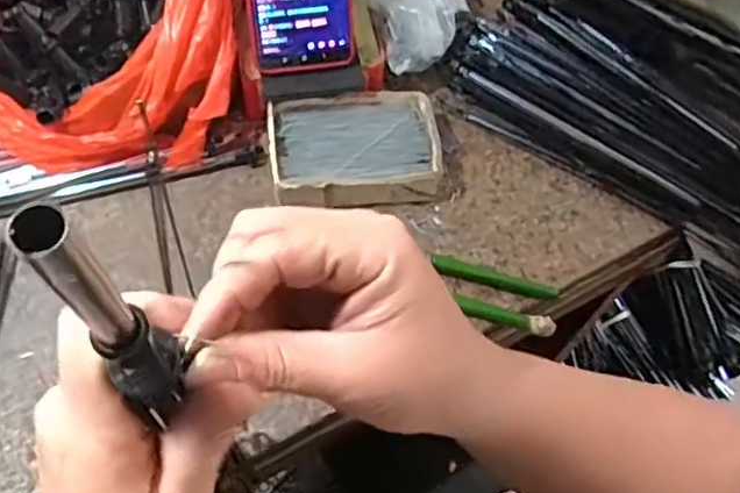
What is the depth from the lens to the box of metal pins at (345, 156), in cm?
53.4
